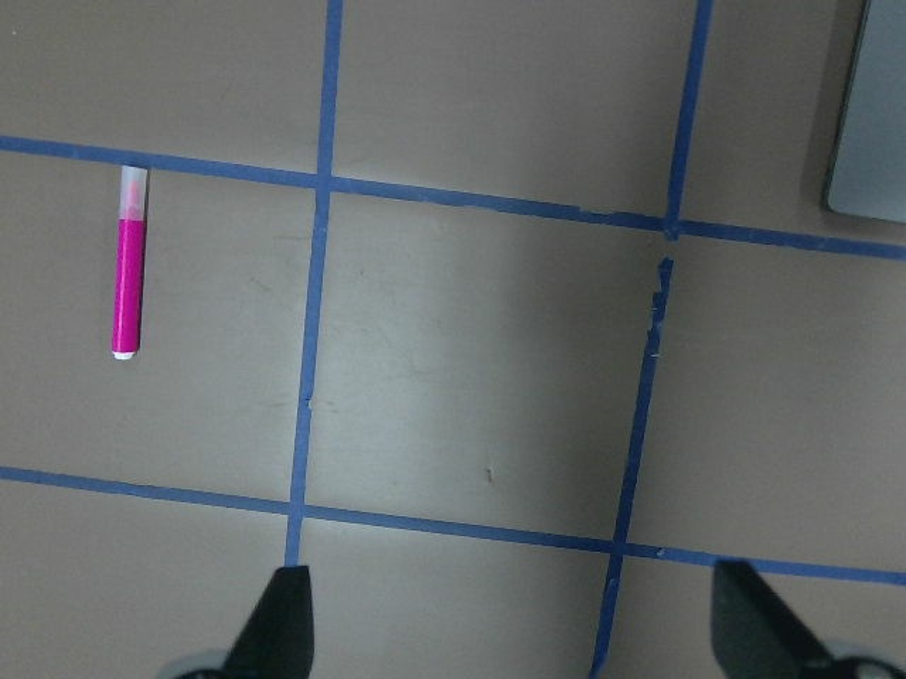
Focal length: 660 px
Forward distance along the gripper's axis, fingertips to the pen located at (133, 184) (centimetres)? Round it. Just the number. 30
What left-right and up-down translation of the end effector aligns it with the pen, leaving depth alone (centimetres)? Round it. 24 to the left / 13 up
